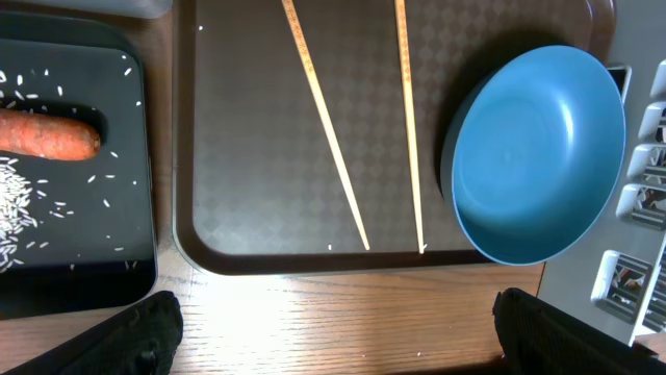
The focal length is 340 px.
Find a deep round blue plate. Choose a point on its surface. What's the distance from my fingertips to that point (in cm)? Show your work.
Where the fingertips would meet: at (332, 307), depth ≈ 9.5 cm
Deep round blue plate: at (539, 152), depth ≈ 35.9 cm
Ahead = object depth − fingertip depth = 35.9 − 9.5 = 26.4 cm
Right of the fingertips ≈ 21.9 cm
Down from the fingertips ≈ -7.2 cm
Straight-line distance = √(ahead² + right² + down²) = √(26.4² + 21.9² + (-7.2)²) = 35.0 cm
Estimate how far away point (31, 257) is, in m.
0.245
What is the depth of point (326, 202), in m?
0.303
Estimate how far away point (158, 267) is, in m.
0.276
